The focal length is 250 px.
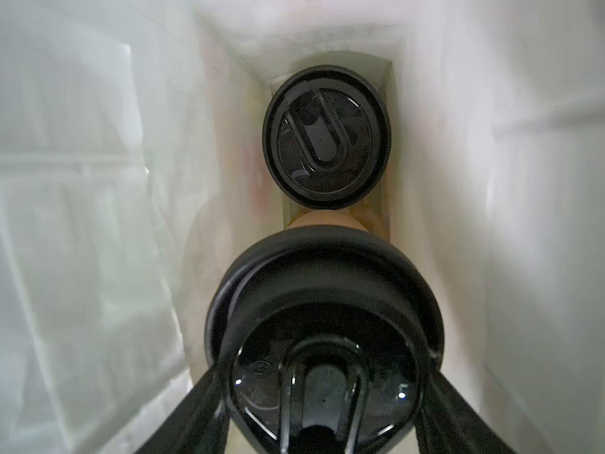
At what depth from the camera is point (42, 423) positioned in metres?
0.09

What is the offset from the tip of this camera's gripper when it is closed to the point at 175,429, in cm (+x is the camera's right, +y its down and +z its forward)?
(-3.4, -0.8, -3.6)

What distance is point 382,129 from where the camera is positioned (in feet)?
0.51

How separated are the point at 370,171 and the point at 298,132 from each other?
51 millimetres

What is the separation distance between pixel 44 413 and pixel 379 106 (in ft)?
0.61

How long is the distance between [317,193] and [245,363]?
11.4 centimetres

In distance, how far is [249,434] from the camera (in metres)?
0.07

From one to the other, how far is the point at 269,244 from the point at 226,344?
2.9cm

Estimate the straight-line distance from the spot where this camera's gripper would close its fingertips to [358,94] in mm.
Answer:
137

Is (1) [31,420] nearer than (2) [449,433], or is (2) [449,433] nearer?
(2) [449,433]

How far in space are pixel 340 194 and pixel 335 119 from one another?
0.144 feet

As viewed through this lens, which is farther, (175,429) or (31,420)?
(31,420)

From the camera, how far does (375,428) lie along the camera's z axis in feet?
0.24

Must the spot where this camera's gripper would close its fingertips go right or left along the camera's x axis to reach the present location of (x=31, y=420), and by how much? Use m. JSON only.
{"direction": "left", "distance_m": 0.086}

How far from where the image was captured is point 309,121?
157 mm

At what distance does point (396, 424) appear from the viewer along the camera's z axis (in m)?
0.07

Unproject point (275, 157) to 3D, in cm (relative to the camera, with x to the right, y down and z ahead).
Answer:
(-1.6, -4.2, 16.4)

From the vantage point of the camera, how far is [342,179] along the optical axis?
6.46 inches

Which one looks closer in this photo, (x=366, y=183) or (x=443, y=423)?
(x=443, y=423)

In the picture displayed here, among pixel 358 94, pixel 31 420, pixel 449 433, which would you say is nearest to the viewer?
pixel 449 433

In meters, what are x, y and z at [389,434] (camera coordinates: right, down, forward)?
(0.025, 0.056, 0.073)

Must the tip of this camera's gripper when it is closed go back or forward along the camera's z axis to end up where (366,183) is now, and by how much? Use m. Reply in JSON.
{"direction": "forward", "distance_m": 0.069}

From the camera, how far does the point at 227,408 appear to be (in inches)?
2.93

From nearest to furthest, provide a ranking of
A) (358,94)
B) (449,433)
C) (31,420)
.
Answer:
(449,433), (31,420), (358,94)

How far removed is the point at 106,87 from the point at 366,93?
4.89 inches

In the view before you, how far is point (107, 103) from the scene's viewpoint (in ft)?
0.28

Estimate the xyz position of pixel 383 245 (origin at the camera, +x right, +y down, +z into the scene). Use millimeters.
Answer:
(26, 6, 79)
